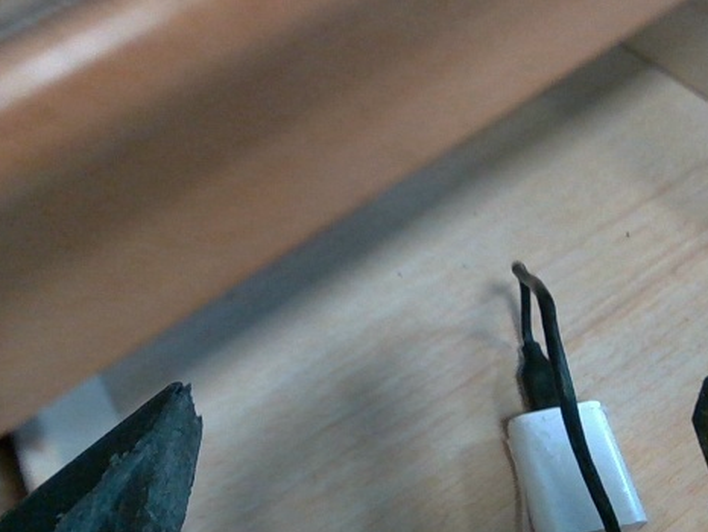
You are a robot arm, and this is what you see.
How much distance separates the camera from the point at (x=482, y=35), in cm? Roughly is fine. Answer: approx. 15 centimeters
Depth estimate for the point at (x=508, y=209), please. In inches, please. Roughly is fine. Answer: approx. 12 inches
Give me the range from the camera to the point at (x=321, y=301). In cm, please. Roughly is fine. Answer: approx. 29 centimeters
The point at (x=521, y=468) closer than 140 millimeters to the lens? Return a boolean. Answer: false
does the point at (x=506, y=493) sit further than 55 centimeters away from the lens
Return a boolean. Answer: false
